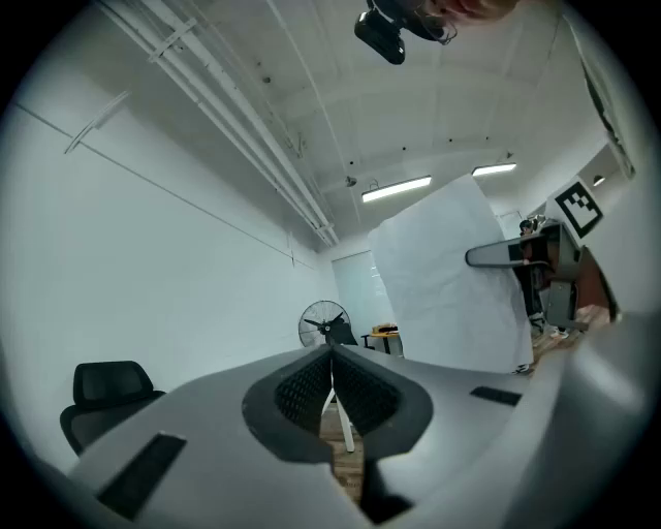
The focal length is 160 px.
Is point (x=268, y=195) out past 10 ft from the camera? No
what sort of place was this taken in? it's an indoor room with white walls, like an office or workshop.
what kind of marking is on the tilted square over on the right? it has a blocky black and white pattern, like a printed square marker.
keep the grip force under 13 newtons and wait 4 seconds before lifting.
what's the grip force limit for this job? the grip force should stay under 13 newtons.
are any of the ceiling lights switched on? yes, they're lit
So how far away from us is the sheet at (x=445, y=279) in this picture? 0.6 ft
